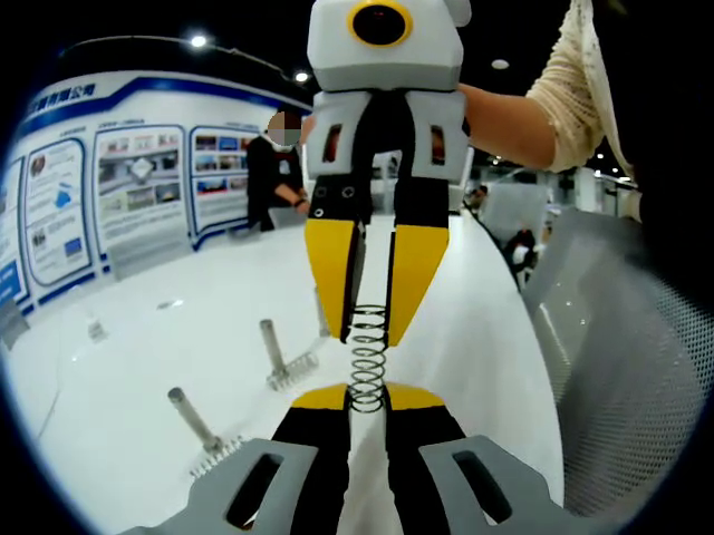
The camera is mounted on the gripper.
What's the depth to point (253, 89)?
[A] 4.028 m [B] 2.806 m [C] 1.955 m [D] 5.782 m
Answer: C
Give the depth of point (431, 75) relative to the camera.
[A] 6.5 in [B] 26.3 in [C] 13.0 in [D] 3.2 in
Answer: D
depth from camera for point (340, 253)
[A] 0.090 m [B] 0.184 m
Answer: A
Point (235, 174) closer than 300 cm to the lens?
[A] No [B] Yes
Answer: B
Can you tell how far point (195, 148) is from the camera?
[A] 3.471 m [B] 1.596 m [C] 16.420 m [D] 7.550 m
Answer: B
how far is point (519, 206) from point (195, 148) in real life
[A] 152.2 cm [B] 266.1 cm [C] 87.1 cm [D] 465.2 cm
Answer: B
